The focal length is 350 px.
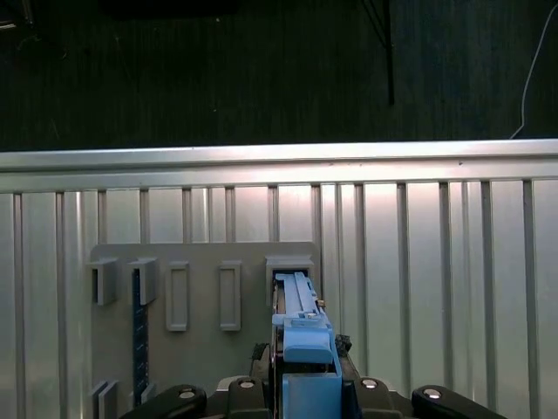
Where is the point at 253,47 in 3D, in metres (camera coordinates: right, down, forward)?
(-0.085, -0.546, 1.130)

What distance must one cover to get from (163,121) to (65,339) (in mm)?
929

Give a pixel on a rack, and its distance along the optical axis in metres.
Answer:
(201, 263), 0.306 metres

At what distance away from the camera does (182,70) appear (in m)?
1.126

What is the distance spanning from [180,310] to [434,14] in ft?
4.262

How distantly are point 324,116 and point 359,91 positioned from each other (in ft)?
0.475

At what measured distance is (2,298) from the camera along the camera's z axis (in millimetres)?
315

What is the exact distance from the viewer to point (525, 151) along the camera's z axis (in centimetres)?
31.8

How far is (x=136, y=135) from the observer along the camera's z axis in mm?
1126

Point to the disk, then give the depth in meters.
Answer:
[301, 327], 0.137 meters

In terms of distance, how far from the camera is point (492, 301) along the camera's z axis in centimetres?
31.8

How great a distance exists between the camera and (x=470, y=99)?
1.154m

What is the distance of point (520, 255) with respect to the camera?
31.8 cm

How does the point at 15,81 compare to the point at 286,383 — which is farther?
the point at 15,81

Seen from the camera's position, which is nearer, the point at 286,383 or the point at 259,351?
the point at 286,383

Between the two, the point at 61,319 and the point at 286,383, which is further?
the point at 61,319

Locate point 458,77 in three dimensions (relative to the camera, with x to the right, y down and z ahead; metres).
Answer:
(0.605, -0.460, 1.155)

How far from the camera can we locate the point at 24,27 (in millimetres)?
986

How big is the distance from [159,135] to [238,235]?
3.038ft
